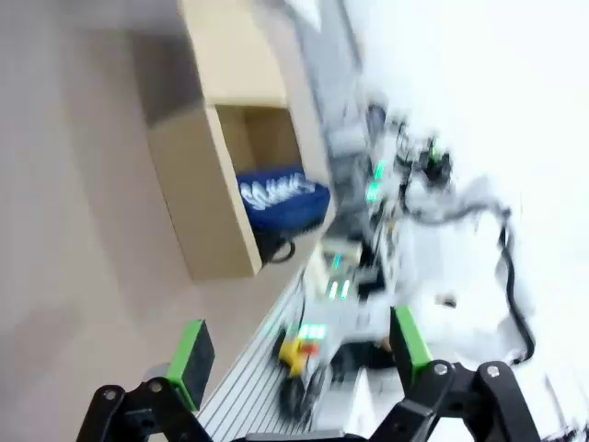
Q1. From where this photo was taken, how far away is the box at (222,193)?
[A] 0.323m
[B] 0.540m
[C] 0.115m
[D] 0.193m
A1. [A] 0.323m

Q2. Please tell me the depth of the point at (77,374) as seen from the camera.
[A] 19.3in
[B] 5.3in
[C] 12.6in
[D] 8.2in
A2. [D] 8.2in

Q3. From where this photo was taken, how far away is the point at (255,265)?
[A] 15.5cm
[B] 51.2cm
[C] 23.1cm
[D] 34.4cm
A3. [D] 34.4cm

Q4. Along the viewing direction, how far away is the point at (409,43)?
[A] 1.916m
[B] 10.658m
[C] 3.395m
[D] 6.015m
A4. [C] 3.395m

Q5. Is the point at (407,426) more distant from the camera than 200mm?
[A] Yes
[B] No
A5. [B] No

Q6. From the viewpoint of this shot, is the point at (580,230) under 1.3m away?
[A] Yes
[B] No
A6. [B] No

